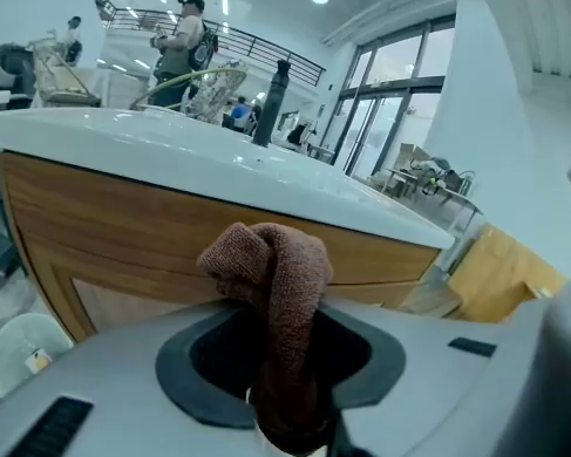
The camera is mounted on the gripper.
From where this photo was taken, how far away is the spot at (291, 243)?
Estimated at 9.4 cm.
From where this photo was taken, how far away is the spot at (252, 82)?
Estimated at 426.5 cm.
From where this photo was taken, how far away is the spot at (296, 215)?
Estimated at 13.3 cm.
From where this photo was taken, how far away is the spot at (138, 229)?
Estimated at 10.4 cm.
From where this photo was taken, how far away is the spot at (345, 145)?
Estimated at 400.9 cm.
From where this photo was taken, how far away is the spot at (292, 332)?
Estimated at 8.8 cm.
the depth at the spot at (325, 101)?
The depth is 451.6 cm.
